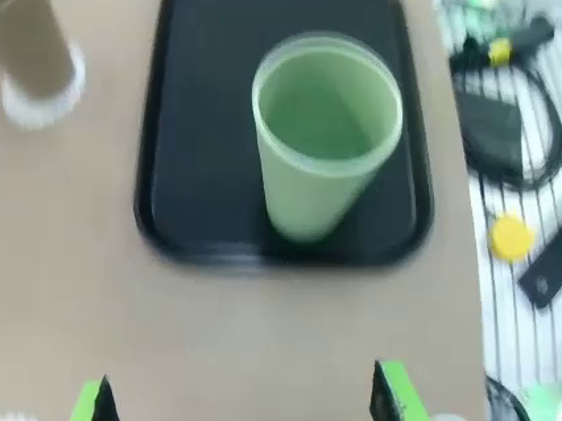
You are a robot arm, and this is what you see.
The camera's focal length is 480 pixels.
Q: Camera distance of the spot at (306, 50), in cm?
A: The depth is 28.3 cm.
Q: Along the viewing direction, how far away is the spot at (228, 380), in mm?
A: That's 367 mm.
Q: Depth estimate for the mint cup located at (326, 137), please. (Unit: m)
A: I'd say 0.371 m.
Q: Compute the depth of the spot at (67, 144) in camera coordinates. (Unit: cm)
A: Roughly 42.4 cm from the viewpoint.
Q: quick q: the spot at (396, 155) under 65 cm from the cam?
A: yes
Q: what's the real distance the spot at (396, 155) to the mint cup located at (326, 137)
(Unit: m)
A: 0.103 m or so.
